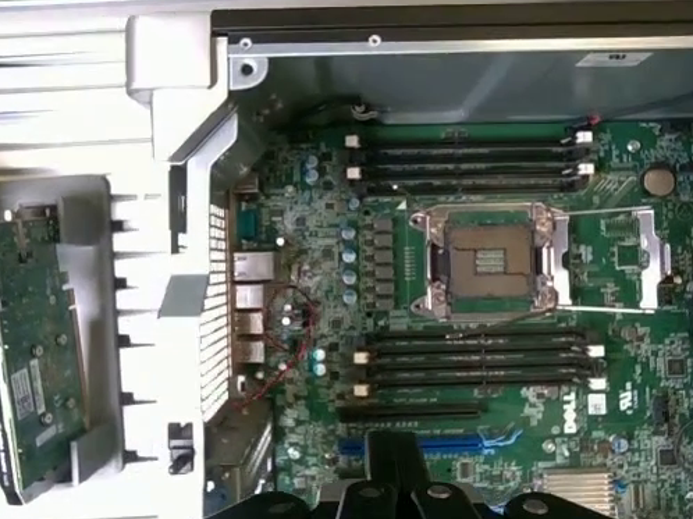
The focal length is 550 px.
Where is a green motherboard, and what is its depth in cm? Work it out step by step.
Pixel: (497, 276)
Edges: (267, 337), (687, 334)
Apparent span = sqrt((687 - 267)^2 + (337 - 334)^2) = 420 px
Actual span: about 27.5 cm
Depth = focal length * actual span / apparent span = 550 * 27.5 / 420 = 36.0 cm
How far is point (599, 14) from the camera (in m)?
0.21
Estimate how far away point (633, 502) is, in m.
0.35
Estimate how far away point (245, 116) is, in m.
0.24
